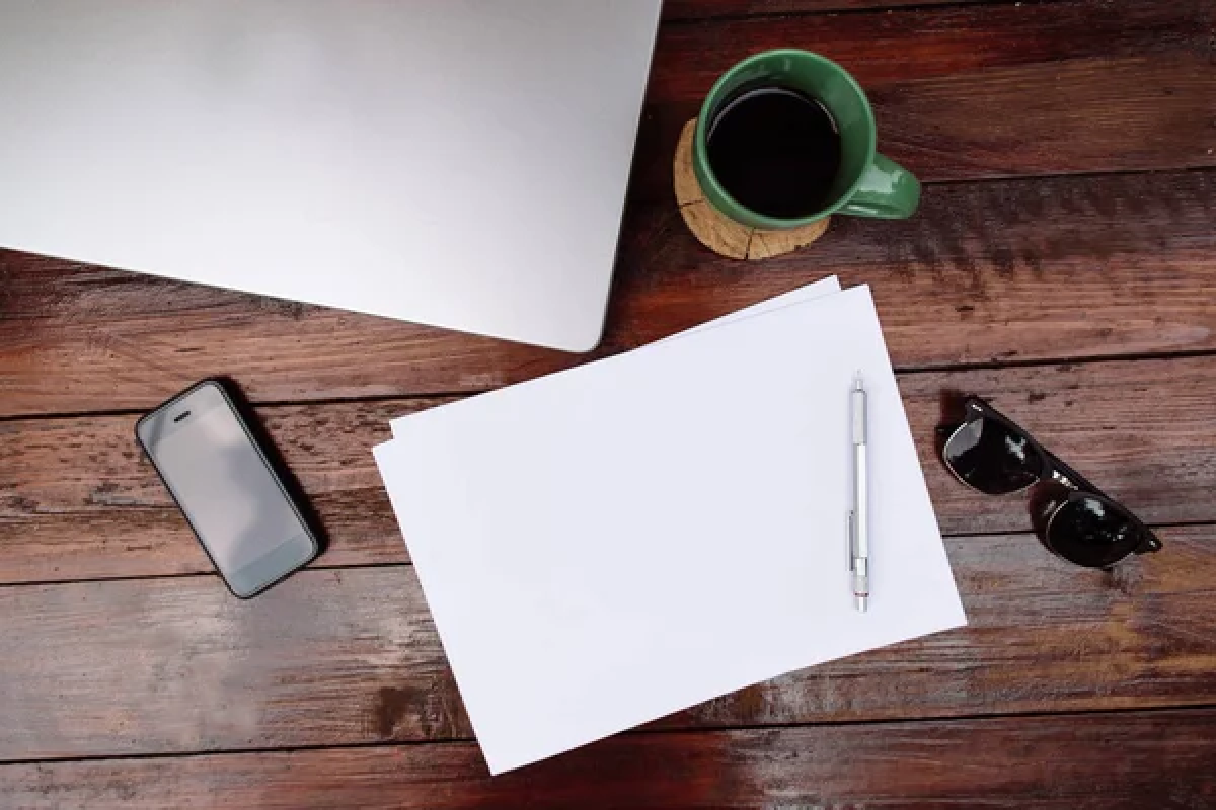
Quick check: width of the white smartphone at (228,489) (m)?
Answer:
0.059 m.
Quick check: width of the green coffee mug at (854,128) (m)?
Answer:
0.093 m.
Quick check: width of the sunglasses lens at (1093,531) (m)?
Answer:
0.055 m.
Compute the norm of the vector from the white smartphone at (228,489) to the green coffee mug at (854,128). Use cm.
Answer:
41.5 cm.
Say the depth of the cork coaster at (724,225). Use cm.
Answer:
76.4 cm.
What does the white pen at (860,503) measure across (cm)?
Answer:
0.8 cm.
